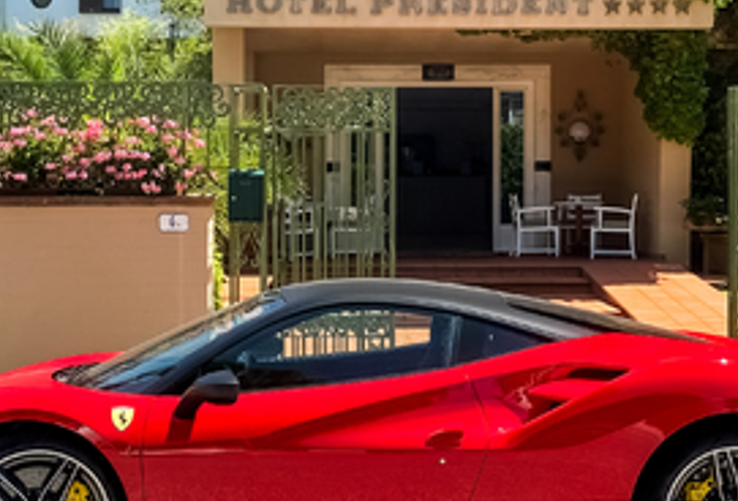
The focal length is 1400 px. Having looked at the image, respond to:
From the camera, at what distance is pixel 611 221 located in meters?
18.4

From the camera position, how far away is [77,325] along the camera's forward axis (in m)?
9.41

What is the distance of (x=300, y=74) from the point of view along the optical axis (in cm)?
1929

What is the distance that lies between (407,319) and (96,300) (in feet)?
13.8

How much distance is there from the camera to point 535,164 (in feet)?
62.7

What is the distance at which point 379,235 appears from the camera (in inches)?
376

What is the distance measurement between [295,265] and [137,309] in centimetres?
110

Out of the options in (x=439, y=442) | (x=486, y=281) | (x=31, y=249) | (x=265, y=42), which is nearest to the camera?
(x=439, y=442)

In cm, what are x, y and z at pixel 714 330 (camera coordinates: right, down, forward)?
(299, 69, 1207)

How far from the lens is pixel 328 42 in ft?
60.1

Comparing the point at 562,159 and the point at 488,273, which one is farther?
the point at 562,159

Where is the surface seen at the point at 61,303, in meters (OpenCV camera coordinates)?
(-2.05, 0.35, 9.41)

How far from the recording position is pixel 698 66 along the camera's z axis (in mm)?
16585

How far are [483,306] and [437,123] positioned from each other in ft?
50.7

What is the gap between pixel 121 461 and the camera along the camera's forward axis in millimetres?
5369

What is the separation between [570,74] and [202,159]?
10.6 metres

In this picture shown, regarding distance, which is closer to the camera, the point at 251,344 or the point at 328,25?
the point at 251,344

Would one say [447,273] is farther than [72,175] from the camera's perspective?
Yes

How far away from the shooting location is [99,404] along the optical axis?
5.49 meters

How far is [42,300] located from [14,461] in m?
4.10

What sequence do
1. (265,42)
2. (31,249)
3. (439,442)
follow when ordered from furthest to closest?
(265,42), (31,249), (439,442)

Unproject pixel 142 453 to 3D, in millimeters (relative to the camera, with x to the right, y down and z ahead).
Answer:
(-859, 772, 5367)

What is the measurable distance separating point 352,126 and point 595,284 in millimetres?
6371
